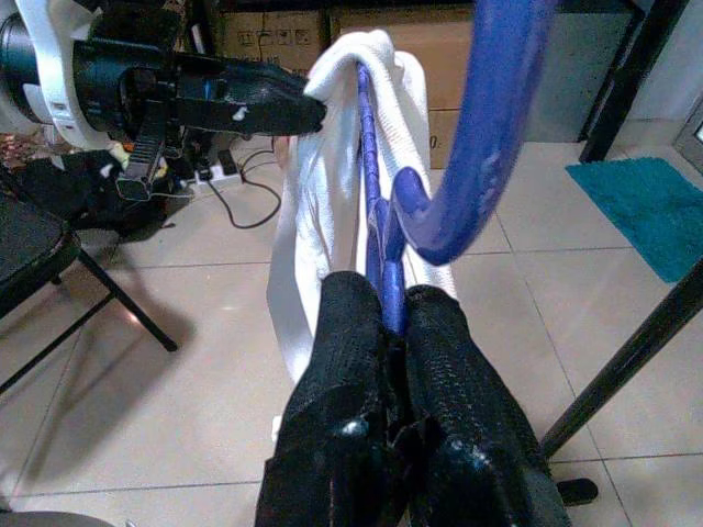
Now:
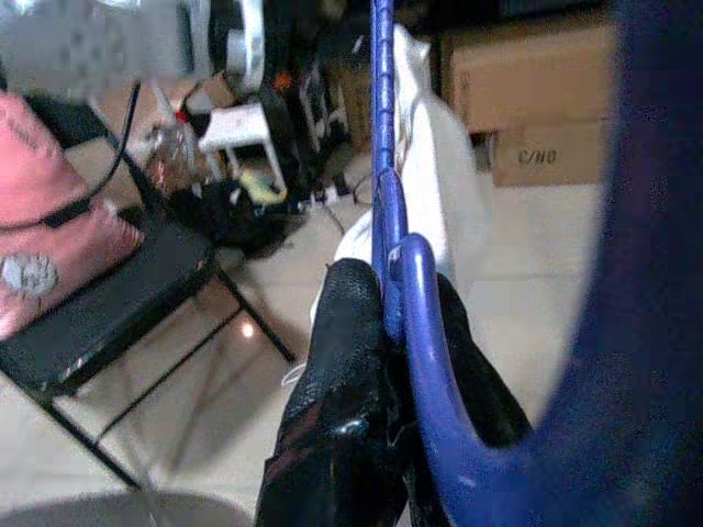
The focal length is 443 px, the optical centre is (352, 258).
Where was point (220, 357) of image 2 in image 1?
[87, 349]
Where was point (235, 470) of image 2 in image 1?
[107, 471]
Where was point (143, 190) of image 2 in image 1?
out of view
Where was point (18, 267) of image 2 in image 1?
out of view
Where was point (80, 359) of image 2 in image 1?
out of view
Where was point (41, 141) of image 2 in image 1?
out of view
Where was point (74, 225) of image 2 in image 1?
out of view
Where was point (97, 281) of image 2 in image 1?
out of view
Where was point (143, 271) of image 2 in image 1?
out of view
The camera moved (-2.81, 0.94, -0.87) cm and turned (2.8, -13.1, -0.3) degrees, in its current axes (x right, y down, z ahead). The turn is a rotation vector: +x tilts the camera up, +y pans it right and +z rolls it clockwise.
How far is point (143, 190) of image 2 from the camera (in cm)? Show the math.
In image 1: out of view, so can't triangulate
Depth by eye ~ 97.2 cm
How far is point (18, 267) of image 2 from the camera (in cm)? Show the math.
In image 1: out of view, so can't triangulate
Depth by eye ~ 79.3 cm
